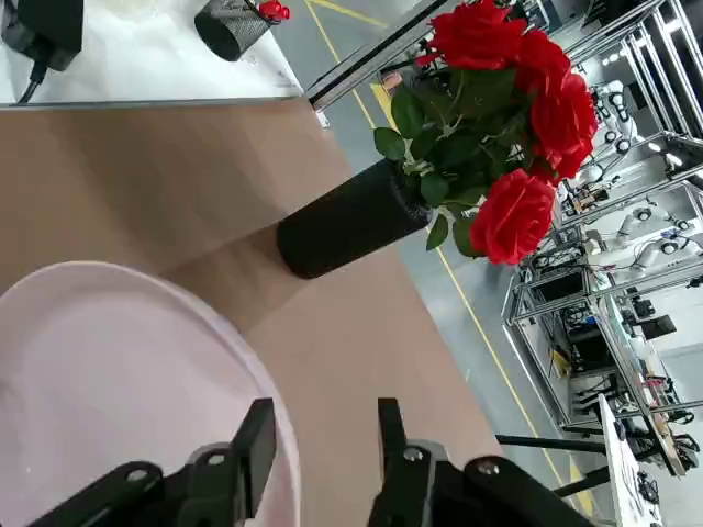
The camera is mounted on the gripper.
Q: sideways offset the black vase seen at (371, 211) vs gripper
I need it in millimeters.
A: right 29 millimeters
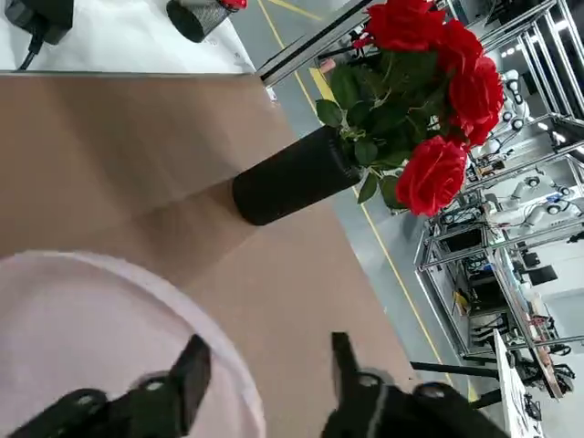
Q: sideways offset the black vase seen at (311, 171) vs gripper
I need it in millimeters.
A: right 33 millimeters
